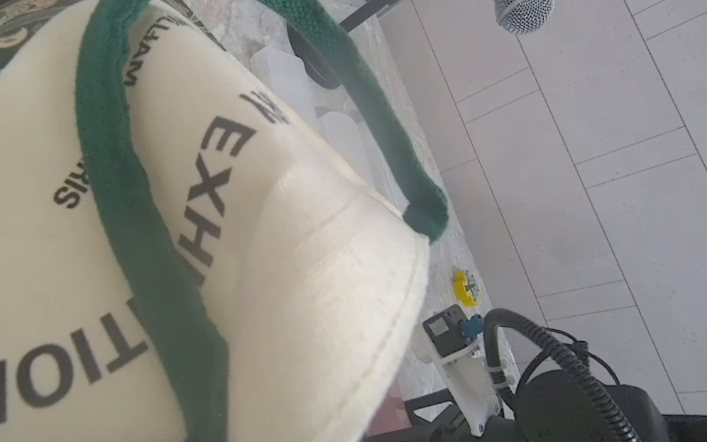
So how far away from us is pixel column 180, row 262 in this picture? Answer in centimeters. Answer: 10.3 cm
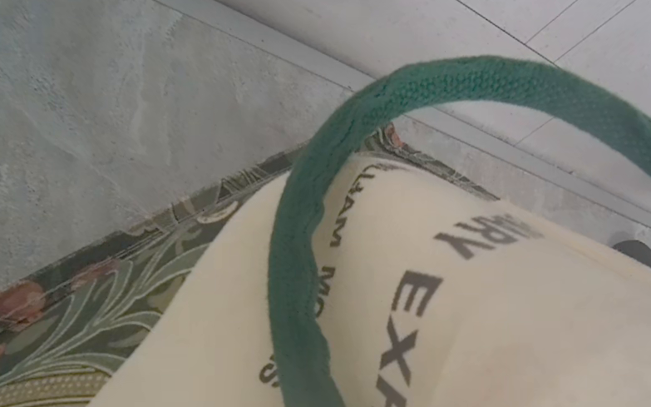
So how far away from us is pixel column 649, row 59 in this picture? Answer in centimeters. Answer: 46.9 cm
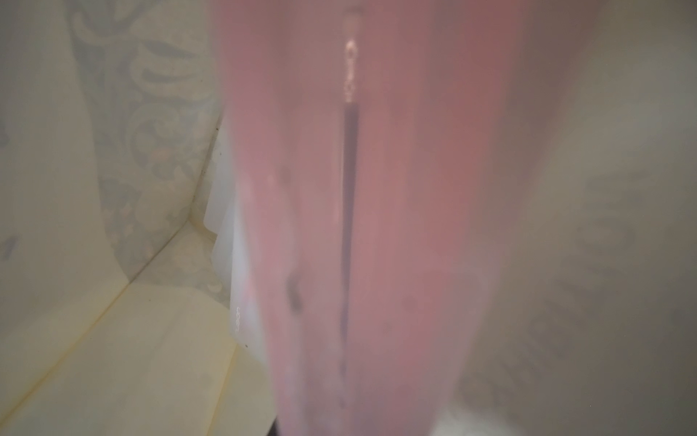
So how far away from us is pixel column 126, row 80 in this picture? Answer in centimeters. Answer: 14.4 cm
